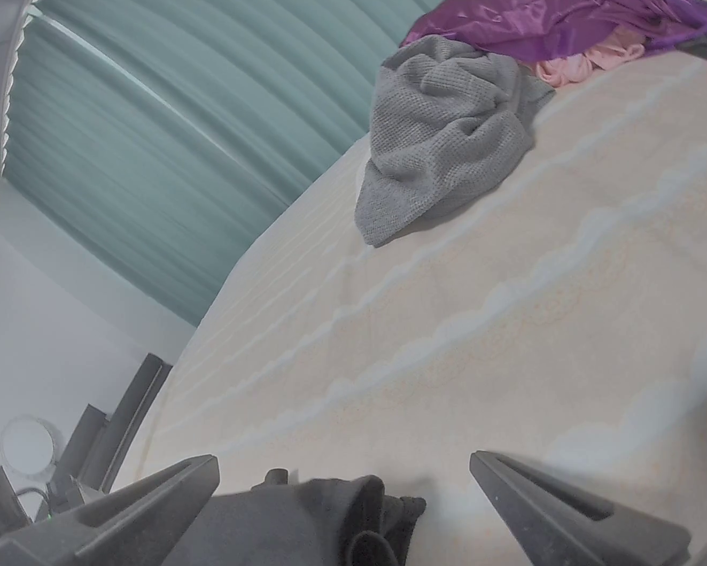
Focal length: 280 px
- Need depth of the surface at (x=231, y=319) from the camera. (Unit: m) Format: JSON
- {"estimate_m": 0.577}
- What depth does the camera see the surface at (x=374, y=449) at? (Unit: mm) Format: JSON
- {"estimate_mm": 120}
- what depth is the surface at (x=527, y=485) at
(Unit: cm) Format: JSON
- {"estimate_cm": 5.6}
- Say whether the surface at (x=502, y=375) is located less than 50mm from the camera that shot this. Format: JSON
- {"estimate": false}
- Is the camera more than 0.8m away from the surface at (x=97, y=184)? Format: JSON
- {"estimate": true}
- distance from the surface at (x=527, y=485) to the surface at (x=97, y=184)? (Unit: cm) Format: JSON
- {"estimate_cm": 250.9}
